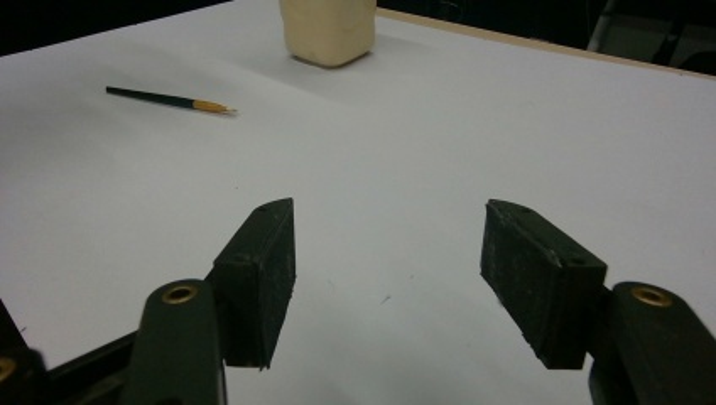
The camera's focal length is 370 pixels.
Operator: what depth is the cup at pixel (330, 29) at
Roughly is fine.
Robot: About 0.35 m
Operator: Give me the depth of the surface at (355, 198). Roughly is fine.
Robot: About 0.23 m
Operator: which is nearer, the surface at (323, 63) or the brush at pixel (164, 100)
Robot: The brush at pixel (164, 100)
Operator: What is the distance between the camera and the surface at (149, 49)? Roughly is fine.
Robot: About 0.44 m
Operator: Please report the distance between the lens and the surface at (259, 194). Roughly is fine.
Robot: About 0.24 m
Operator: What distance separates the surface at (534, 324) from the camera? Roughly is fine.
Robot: About 0.08 m
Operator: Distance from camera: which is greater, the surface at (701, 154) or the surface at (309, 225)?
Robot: The surface at (701, 154)
